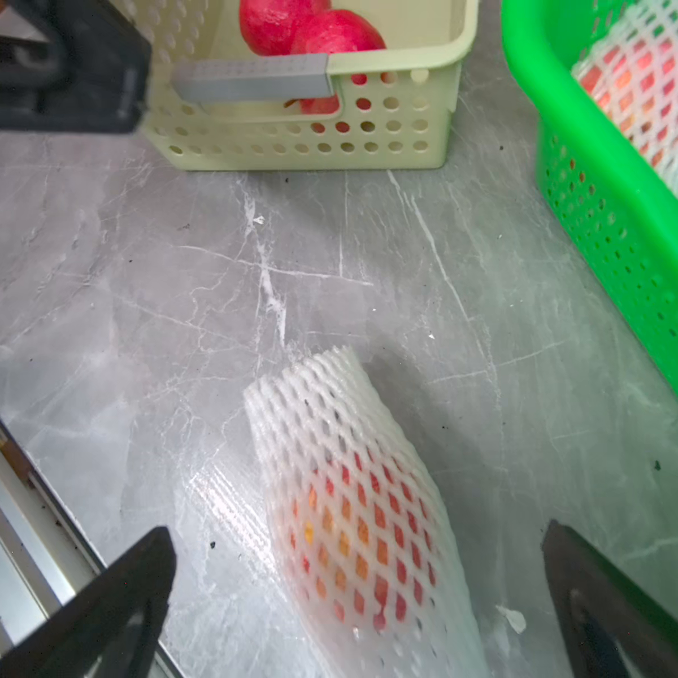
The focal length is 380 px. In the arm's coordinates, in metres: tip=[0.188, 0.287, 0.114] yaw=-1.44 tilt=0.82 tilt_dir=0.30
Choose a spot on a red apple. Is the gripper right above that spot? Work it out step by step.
Red apple: at (261, 22)
Going straight down, the gripper lands at: (384, 527)
Error right in the picture ≈ -0.075 m
Error up in the picture ≈ 0.265 m
Picture right, in the arm's axes = (cos(yaw), sin(yaw)) = (cos(-1.44), sin(-1.44)) = (0.130, -0.991)
Picture up, in the arm's axes = (-sin(yaw), cos(yaw)) = (0.991, 0.130)
Move = error right × picture right + error up × picture up = -0.075 × (0.130, -0.991) + 0.265 × (0.991, 0.130) = (0.253, 0.109) m
New position = tip + move = (0.188, 0.287) + (0.253, 0.109) = (0.441, 0.396) m
Distance to move = √(0.253² + 0.109²) = 0.275 m
Lined up (within 0.02 m)? 0.275 ≥ 0.02, so no
